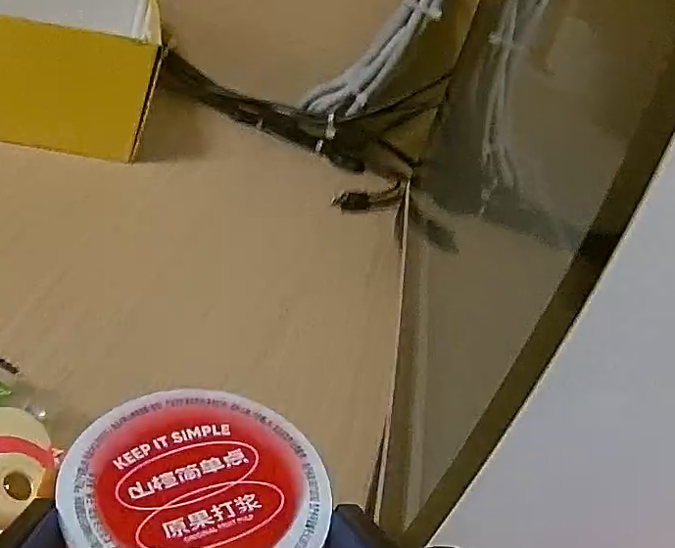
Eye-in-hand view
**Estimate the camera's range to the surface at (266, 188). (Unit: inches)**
That's 16.6 in.

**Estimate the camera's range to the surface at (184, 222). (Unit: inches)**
That's 14.0 in.

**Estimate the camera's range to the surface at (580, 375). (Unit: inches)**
That's 4.9 in.

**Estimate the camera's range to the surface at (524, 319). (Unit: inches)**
That's 6.0 in.

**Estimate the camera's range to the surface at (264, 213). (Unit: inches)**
That's 15.5 in.

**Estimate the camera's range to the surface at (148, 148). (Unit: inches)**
That's 16.2 in.

